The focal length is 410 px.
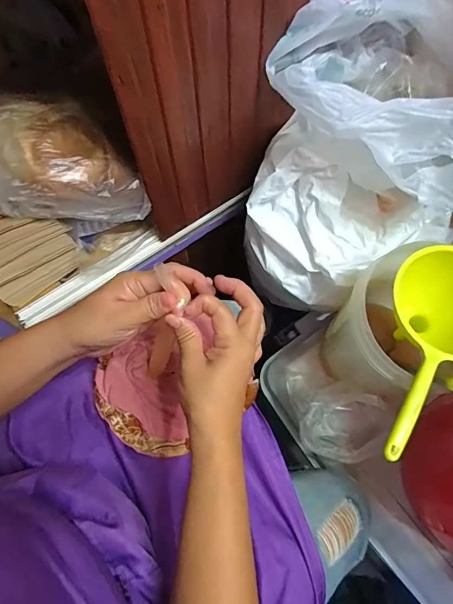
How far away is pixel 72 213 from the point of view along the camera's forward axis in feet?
1.61

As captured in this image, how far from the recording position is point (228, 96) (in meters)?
0.47

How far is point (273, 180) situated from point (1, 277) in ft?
1.17

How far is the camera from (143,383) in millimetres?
455

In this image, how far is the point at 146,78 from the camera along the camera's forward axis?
37.9cm

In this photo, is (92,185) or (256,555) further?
(92,185)

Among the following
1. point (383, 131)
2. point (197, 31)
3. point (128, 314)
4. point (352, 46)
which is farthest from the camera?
point (352, 46)

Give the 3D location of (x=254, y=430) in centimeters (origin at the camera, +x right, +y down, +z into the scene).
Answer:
(3.2, 15.2, 47.6)

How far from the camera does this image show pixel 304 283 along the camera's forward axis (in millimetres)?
566

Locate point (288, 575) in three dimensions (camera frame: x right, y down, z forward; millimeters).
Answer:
(64, 284, 415)

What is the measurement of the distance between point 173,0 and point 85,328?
0.904 ft

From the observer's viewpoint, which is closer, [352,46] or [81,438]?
[81,438]

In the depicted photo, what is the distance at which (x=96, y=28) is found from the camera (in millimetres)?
323

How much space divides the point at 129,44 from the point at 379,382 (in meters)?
0.46

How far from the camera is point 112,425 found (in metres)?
0.43

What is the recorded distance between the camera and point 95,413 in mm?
452

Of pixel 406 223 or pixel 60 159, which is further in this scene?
pixel 406 223

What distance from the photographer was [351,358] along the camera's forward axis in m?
0.57

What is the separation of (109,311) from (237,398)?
0.12 metres

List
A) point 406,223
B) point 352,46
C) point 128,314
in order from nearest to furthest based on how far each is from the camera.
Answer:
1. point 128,314
2. point 352,46
3. point 406,223

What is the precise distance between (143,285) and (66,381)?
21.2 cm

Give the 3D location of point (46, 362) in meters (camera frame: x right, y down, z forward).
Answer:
(-0.147, 0.051, 0.340)

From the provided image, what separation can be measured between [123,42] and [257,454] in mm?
421
